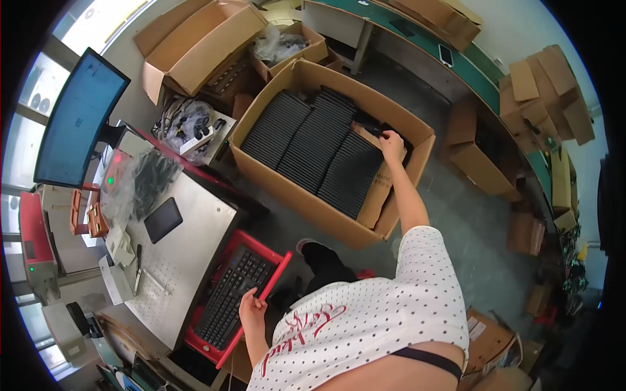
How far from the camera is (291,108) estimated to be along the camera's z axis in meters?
0.709

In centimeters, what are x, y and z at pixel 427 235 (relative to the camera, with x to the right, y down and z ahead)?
(20.1, 5.3, 29.1)

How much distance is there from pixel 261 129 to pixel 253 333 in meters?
0.667

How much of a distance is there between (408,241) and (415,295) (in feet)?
0.464

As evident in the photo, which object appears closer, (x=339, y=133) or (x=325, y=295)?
(x=325, y=295)

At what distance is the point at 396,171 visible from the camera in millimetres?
443

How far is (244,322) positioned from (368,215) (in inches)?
21.85

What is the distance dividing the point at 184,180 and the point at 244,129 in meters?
0.295

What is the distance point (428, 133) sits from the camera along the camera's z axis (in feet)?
2.024

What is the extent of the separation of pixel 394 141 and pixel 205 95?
3.535 feet

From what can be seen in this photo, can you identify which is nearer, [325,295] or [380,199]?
[325,295]

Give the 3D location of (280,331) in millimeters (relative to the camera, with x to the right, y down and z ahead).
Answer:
(-64, 301, 397)

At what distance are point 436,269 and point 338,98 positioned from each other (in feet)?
2.344

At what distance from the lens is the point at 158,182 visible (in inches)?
18.65

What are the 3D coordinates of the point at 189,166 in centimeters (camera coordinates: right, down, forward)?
(-56.3, -18.0, 82.2)

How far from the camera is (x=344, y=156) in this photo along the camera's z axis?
0.716m

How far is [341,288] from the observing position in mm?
363

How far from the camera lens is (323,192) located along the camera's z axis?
0.691 meters

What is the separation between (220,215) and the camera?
0.511 metres

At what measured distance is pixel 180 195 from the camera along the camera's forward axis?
20.22 inches
